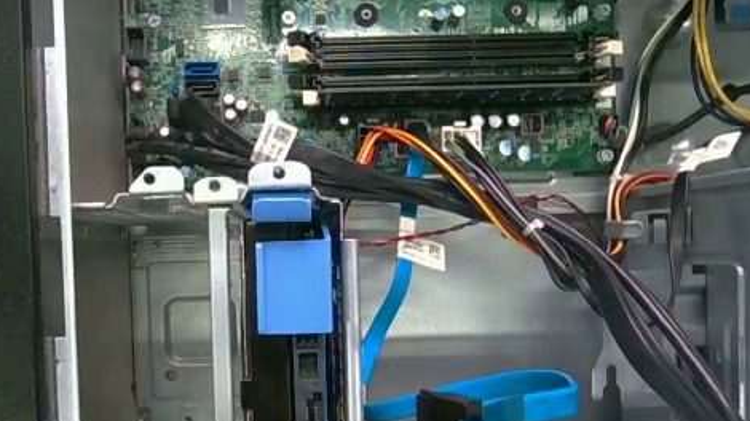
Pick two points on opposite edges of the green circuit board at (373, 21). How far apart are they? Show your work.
Real size ≈ 24.6 cm
Endpoints: (125, 21), (615, 21)
Apparent size = 615 − 125 = 490 px
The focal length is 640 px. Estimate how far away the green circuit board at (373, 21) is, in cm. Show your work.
Distance from the camera = focal length × real size / apparent size = 640 × 24.6 / 490 = 32.1 cm
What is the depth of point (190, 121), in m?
0.27
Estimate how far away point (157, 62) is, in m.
0.32
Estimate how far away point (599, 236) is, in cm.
32.3
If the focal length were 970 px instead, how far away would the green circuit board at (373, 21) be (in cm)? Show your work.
Distance from the camera = focal length × real size / apparent size = 970 × 24.6 / 490 = 48.7 cm
